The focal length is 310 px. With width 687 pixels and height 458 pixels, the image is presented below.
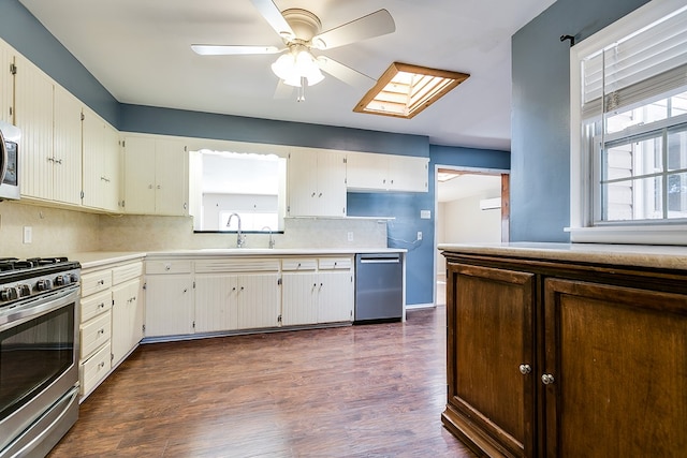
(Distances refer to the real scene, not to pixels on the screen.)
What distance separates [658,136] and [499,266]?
3.37 ft

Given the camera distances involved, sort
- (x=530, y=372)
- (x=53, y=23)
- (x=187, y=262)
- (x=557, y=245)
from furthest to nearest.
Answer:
(x=187, y=262), (x=53, y=23), (x=557, y=245), (x=530, y=372)

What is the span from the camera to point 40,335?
1.51 m

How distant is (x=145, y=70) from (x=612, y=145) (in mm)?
3374

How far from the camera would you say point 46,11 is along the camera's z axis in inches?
76.3

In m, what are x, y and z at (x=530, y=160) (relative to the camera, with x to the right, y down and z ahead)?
(1.20, -0.44, 1.99)

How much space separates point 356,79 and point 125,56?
6.01ft

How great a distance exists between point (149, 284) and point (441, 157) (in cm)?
415

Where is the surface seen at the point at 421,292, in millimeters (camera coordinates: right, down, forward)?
(1150, 936, 4590)

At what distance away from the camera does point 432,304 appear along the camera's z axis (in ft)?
15.2

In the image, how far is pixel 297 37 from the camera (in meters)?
1.97

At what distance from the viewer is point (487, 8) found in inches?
74.0

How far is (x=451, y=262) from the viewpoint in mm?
1692

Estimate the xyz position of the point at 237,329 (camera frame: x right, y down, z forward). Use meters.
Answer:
(-1.12, 1.07, 3.29)

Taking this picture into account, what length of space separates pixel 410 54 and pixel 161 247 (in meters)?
3.22

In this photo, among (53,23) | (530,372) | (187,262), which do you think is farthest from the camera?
(187,262)

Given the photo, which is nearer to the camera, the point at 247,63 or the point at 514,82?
the point at 514,82

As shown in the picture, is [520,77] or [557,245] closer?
[557,245]

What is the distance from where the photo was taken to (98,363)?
2.13 metres

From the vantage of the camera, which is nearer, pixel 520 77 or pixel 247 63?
pixel 520 77

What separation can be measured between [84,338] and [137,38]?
2.07 m

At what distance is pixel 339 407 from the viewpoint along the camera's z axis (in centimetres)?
195

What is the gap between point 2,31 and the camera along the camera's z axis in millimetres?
1733
